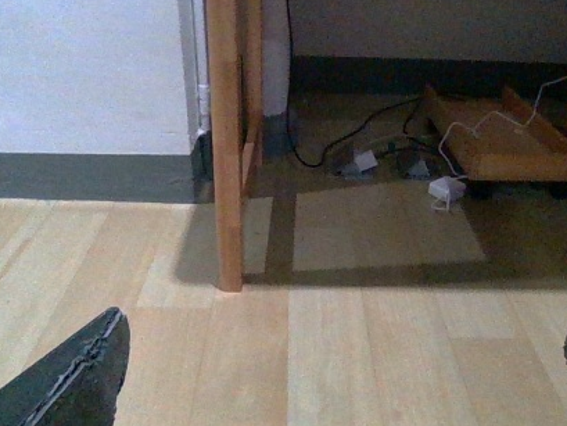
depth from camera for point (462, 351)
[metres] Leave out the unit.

0.805

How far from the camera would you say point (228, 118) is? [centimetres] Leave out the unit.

74.9

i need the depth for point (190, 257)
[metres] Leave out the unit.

1.002

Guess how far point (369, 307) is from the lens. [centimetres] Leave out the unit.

88.8

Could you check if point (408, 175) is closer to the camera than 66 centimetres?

no

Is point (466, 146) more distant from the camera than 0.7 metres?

yes

